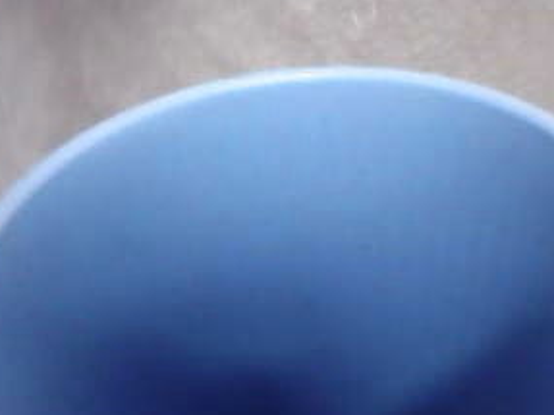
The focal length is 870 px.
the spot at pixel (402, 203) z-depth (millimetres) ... 117
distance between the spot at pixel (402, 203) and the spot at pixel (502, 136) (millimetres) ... 19
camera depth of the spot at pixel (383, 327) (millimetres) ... 130
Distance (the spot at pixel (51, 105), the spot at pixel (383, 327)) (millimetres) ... 138
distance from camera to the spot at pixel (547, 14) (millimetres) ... 355
